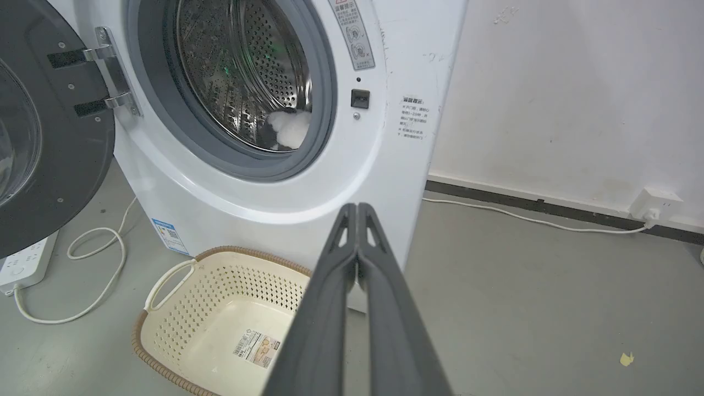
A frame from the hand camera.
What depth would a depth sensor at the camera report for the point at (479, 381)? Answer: ~50.1 cm
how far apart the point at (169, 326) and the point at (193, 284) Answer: ~8.2 cm
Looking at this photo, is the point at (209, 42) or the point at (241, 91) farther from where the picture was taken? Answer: the point at (241, 91)
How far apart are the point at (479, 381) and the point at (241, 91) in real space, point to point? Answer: ~78.6 cm
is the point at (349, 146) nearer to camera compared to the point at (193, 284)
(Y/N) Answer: Y
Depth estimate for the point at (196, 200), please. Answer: ~52.7 cm
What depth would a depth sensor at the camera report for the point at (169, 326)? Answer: ~48.3 cm
